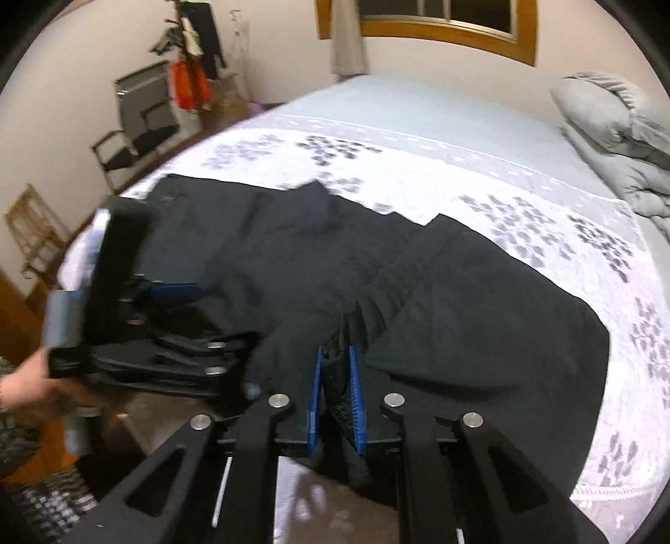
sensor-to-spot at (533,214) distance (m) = 0.32
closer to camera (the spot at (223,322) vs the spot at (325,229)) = spot at (223,322)
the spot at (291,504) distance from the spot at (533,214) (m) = 0.50
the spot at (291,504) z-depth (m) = 0.14
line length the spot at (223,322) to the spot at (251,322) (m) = 0.03
